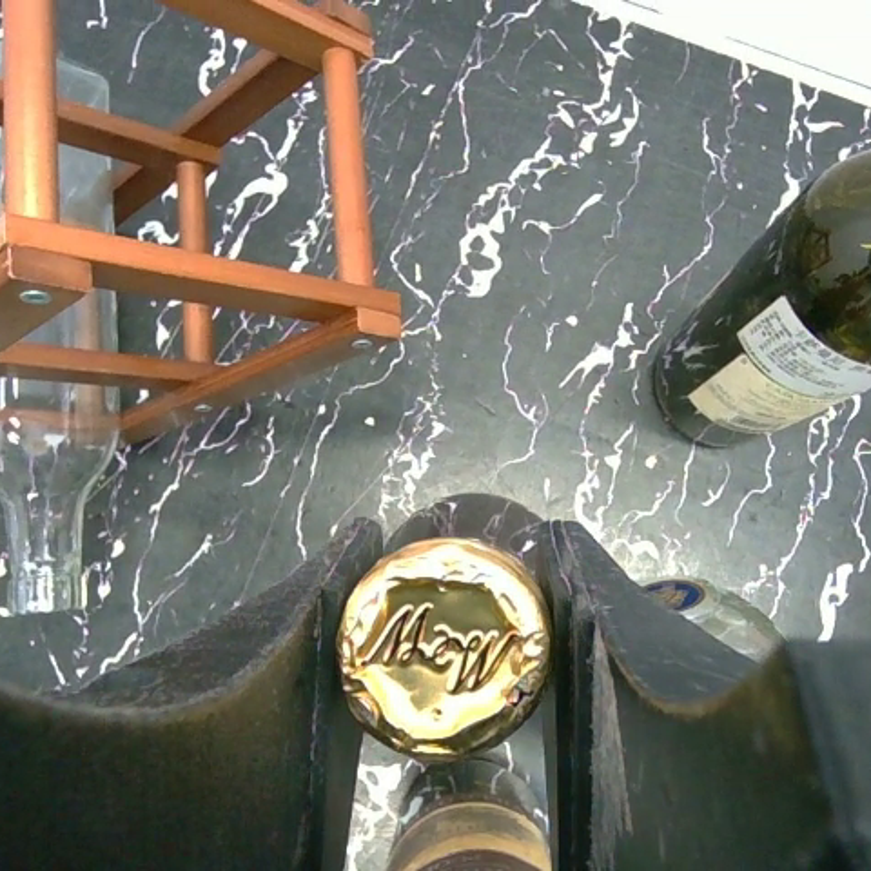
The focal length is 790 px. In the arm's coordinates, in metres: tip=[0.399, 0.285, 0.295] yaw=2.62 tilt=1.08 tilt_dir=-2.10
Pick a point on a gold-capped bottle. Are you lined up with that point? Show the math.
Gold-capped bottle: at (447, 621)
Spot straight below the gripper: (462, 536)
Offset right in the image ~ -0.001 m
Offset up in the image ~ -0.016 m
Image right, in the arm's axes = (cos(yaw), sin(yaw)) = (cos(2.62), sin(2.62)) = (-0.867, 0.498)
Image up, in the arm's axes = (-sin(yaw), cos(yaw)) = (-0.498, -0.867)
Move = offset right * image right + offset up * image up = -0.001 * (-0.867, 0.498) + (-0.016) * (-0.498, -0.867) = (0.009, 0.013) m
Target = tip + move = (0.399, 0.285) + (0.009, 0.013) = (0.408, 0.298) m
Distance to move = sqrt(0.009**2 + 0.013**2) = 0.016 m
Lined up (within 0.02 m)? 0.016 < 0.02, so yes
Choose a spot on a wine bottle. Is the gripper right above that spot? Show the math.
Wine bottle: at (868, 280)
Spot straight below the gripper: (462, 536)
Offset right in the image ~ 0.126 m
Offset up in the image ~ 0.088 m
Image right, in the arm's axes = (cos(yaw), sin(yaw)) = (cos(2.62), sin(2.62)) = (-0.867, 0.498)
Image up, in the arm's axes = (-sin(yaw), cos(yaw)) = (-0.498, -0.867)
Move = offset right * image right + offset up * image up = 0.126 * (-0.867, 0.498) + 0.088 * (-0.498, -0.867) = (-0.153, -0.014) m
Target = tip + move = (0.399, 0.285) + (-0.153, -0.014) = (0.246, 0.271) m
Distance to move = sqrt((-0.153)**2 + (-0.014)**2) = 0.154 m
Lined up (within 0.02 m)? 0.154 >= 0.02, so no
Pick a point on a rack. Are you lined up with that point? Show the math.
Rack: at (51, 262)
Spot straight below the gripper: (462, 536)
Offset right in the image ~ -0.105 m
Offset up in the image ~ 0.073 m
Image right, in the arm's axes = (cos(yaw), sin(yaw)) = (cos(2.62), sin(2.62)) = (-0.867, 0.498)
Image up, in the arm's axes = (-sin(yaw), cos(yaw)) = (-0.498, -0.867)
Move = offset right * image right + offset up * image up = -0.105 * (-0.867, 0.498) + 0.073 * (-0.498, -0.867) = (0.055, -0.116) m
Target = tip + move = (0.399, 0.285) + (0.055, -0.116) = (0.454, 0.169) m
Distance to move = sqrt(0.055**2 + (-0.116)**2) = 0.128 m
Lined up (within 0.02 m)? 0.128 >= 0.02, so no
